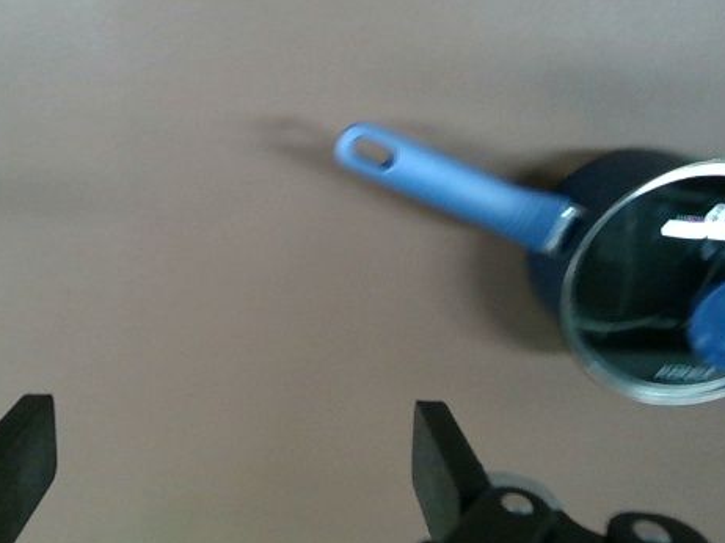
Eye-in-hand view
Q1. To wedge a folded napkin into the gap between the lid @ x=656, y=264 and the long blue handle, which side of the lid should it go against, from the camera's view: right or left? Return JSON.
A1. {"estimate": "left"}

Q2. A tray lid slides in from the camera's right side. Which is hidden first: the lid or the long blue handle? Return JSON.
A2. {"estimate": "the lid"}

